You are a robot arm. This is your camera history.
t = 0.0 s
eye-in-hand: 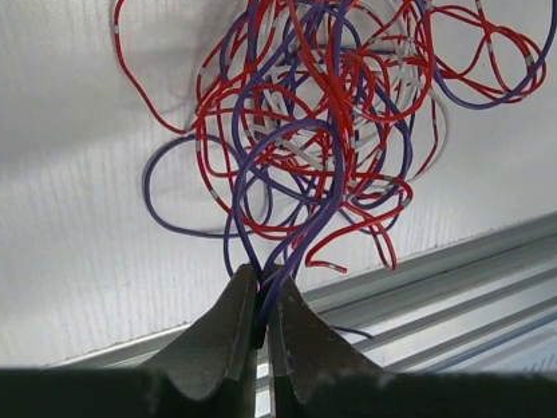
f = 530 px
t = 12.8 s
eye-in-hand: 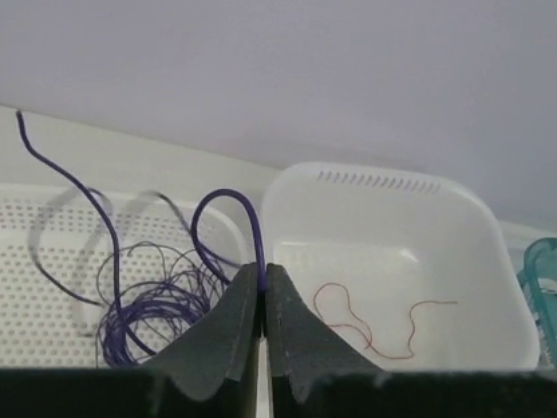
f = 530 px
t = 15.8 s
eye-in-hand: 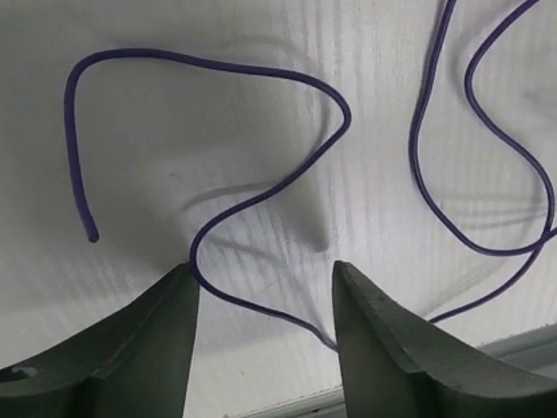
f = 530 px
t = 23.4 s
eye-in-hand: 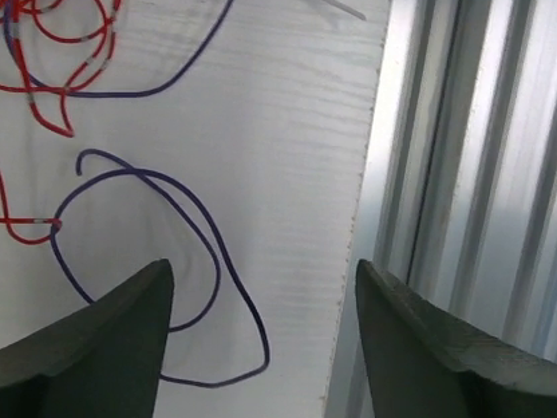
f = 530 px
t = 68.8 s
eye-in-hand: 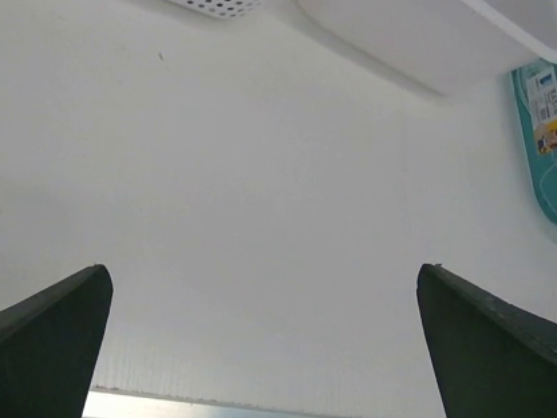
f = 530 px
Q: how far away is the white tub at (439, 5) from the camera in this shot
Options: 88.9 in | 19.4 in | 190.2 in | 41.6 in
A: 19.4 in
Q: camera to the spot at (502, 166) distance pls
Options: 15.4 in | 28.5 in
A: 28.5 in
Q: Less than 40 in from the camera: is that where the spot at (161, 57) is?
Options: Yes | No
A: Yes
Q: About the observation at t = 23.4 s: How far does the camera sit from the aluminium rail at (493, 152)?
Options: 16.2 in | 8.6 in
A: 8.6 in
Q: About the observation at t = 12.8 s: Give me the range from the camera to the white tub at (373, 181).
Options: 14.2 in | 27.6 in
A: 27.6 in
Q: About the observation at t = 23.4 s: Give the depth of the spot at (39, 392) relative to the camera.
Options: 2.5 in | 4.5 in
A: 2.5 in
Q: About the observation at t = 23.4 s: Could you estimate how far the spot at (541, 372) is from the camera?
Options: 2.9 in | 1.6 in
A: 2.9 in
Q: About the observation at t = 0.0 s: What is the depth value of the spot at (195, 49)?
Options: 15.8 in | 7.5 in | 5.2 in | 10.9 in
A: 7.5 in
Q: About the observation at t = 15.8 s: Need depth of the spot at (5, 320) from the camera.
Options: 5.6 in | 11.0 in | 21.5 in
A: 5.6 in
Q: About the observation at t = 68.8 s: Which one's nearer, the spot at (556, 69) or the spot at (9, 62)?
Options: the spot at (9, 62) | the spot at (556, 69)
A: the spot at (9, 62)
